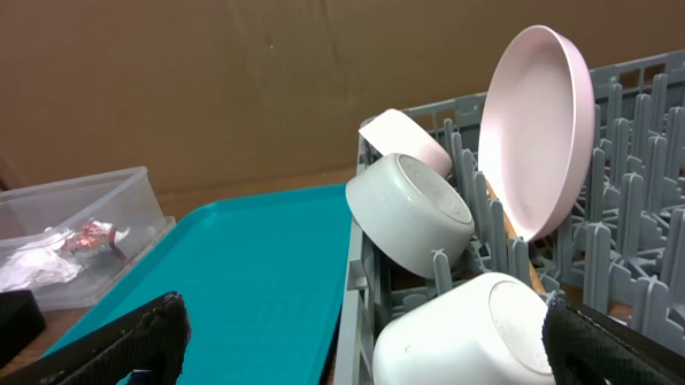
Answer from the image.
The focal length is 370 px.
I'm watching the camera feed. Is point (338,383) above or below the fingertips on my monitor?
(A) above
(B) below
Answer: (B)
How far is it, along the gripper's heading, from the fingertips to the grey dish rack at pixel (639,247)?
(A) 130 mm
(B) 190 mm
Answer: (B)
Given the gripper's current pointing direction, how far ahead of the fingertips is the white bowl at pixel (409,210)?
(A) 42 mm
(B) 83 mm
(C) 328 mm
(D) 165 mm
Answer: (D)
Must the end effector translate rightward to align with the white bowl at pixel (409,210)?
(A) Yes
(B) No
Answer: (A)
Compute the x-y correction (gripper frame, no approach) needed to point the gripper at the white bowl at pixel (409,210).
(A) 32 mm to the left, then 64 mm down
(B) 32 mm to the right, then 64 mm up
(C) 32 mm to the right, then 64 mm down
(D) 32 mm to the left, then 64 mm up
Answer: (C)
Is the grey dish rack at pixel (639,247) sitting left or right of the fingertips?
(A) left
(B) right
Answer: (B)
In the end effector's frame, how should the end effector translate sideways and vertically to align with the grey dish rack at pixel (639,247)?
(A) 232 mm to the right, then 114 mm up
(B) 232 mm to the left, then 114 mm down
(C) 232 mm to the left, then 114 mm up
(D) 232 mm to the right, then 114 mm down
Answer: (D)
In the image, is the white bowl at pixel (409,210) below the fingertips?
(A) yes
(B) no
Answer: (B)
